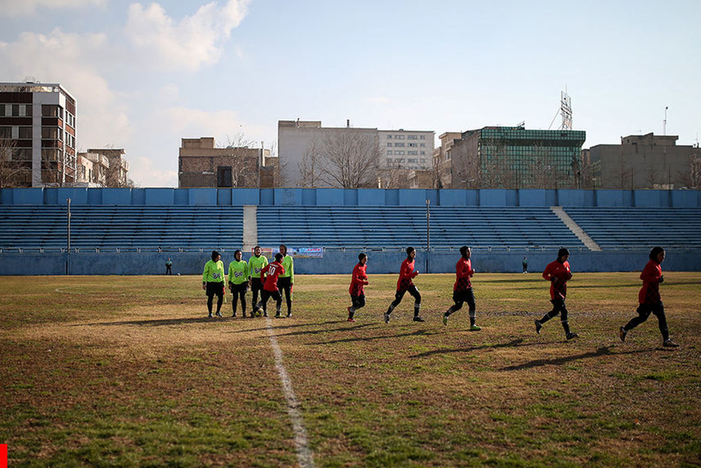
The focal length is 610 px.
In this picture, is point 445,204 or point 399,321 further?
point 445,204

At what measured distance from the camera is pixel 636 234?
52.9 meters

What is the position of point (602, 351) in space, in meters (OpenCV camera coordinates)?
(4.67, 2.18, 11.51)

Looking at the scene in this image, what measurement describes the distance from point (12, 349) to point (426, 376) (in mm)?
7864

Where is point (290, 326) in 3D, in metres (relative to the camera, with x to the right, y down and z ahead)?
(-1.47, 2.26, 14.95)

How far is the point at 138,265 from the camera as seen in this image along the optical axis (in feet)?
139

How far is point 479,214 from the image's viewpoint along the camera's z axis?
55.5m

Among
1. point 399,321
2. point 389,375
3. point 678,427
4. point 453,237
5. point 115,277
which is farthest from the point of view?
point 453,237

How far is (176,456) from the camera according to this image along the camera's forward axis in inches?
224

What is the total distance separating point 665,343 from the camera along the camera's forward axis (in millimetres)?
11904

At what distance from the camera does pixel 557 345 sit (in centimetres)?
1226

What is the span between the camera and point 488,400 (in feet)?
25.9

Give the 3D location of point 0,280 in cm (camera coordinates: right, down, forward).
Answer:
(-2049, 273, 3519)

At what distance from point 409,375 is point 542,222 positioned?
157 ft

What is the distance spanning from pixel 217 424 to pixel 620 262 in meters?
45.5

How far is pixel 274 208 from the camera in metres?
54.2

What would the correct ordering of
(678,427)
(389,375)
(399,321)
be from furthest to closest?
(399,321), (389,375), (678,427)

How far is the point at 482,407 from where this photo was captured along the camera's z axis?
7529mm

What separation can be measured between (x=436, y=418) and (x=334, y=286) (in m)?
23.3

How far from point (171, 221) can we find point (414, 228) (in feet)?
66.9

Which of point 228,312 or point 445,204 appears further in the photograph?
point 445,204

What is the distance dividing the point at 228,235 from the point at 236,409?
42.0 m

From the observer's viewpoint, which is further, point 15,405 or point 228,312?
point 228,312
